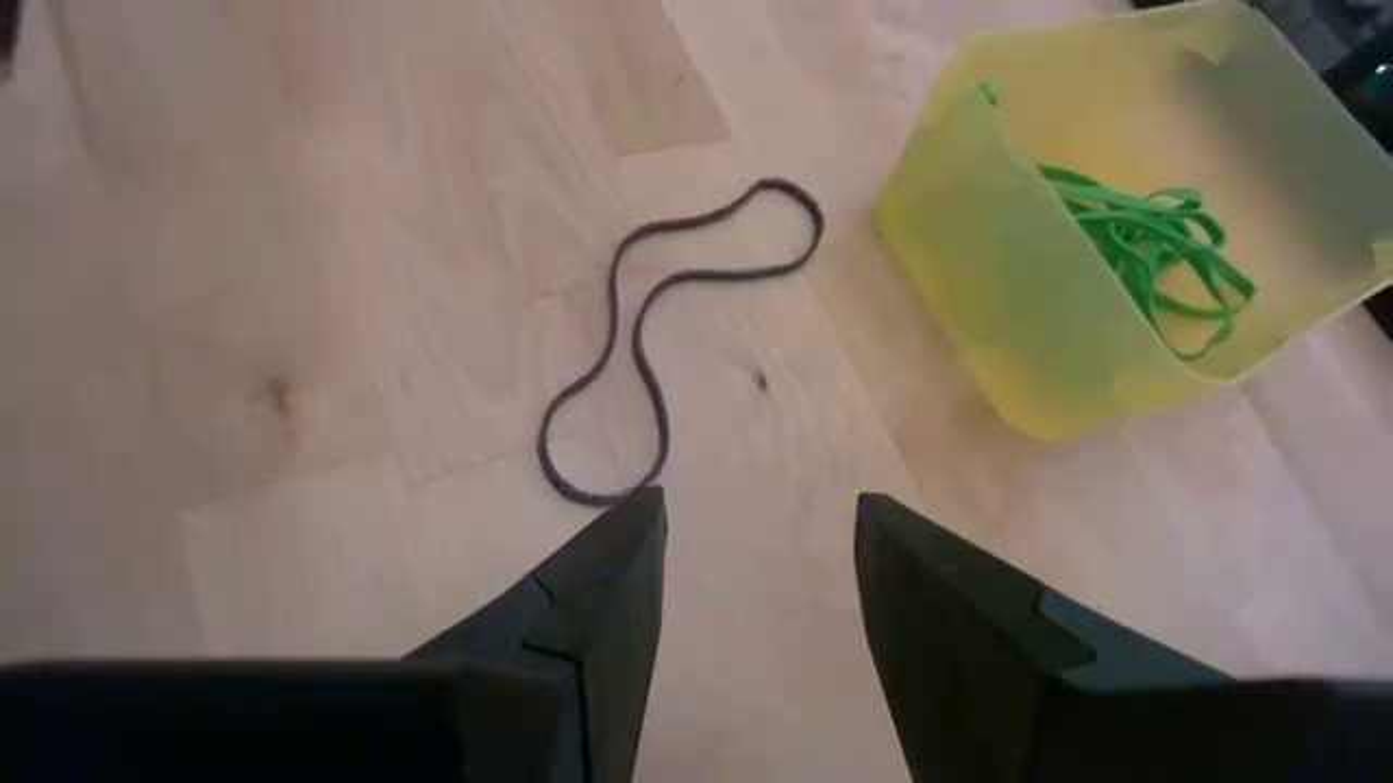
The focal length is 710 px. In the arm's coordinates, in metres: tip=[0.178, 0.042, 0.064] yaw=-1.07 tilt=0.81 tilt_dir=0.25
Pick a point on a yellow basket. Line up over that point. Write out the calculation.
Yellow basket: pixel (982, 259)
Going straight down, the gripper lands at: (660, 593)
Offset right in the image ≈ 0.096 m
Offset up in the image ≈ 0.104 m
Image right, in the arm's axes = (cos(yaw), sin(yaw)) = (cos(-1.07), sin(-1.07)) = (0.480, -0.877)
Image up, in the arm's axes = (-sin(yaw), cos(yaw)) = (0.877, 0.480)
Move = offset right × image right + offset up × image up = 0.096 × (0.480, -0.877) + 0.104 × (0.877, 0.480) = (0.137, -0.034) m
Target = tip + move = (0.178, 0.042) + (0.137, -0.034) = (0.315, 0.008) m
Length of the move = √(0.137² + (-0.034)²) = 0.141 m
Lined up to begin with (within 0.02 m)? 0.141 ≥ 0.02, so no
